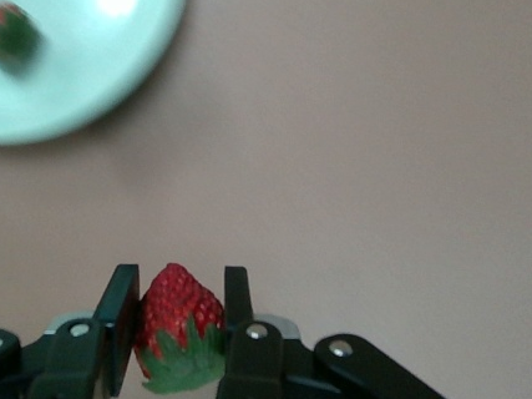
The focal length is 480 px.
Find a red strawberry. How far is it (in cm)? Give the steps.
Location: (5, 34)
Edges: (6, 3), (6, 60)
Apparent size = 60 - 3 = 57 px
True size ≈ 3.0 cm
Distance = focal length × true size / apparent size = 480 × 3.0 / 57 = 25.3 cm
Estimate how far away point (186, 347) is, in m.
0.14
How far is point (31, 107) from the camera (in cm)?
26.7
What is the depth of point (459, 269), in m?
0.27
